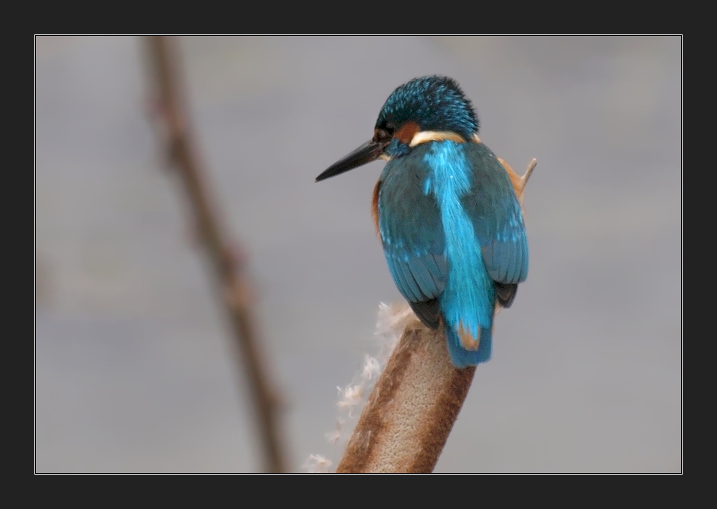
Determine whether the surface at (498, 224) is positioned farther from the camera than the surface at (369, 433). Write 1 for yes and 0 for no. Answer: 1
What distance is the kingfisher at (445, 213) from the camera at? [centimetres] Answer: 46.9 cm
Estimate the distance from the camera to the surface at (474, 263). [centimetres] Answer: 45.5 cm
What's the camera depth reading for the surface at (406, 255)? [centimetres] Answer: 46.4 cm
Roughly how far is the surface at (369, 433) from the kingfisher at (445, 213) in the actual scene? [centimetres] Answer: 11.0 cm
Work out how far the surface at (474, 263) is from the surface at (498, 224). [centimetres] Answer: 2.4 cm
